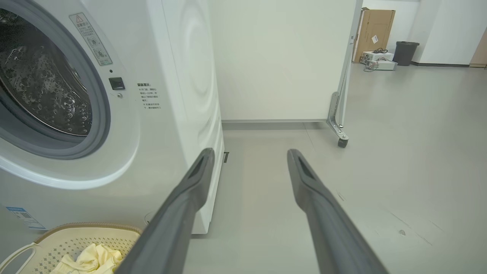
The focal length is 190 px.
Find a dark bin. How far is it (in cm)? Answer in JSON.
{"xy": [405, 51], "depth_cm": 243.6}
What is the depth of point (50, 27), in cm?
25.9
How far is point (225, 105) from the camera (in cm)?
98.3
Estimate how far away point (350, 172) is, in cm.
75.5
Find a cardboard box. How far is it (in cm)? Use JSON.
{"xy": [374, 34], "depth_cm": 252.7}
